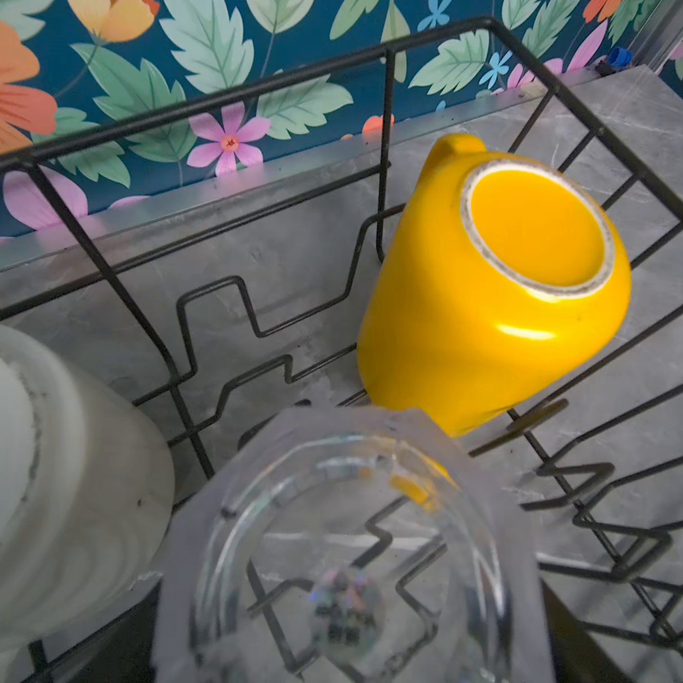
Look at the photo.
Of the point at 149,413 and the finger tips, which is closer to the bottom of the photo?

The finger tips.

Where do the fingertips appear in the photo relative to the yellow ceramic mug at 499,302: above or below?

Below.

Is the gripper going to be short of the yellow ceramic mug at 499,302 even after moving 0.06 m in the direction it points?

Nope.

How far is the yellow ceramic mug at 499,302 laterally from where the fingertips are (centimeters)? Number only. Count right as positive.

4.3

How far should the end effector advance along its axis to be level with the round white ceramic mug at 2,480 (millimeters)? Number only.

7

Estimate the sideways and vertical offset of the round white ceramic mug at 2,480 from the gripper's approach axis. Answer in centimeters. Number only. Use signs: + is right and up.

(-8.2, 2.1)

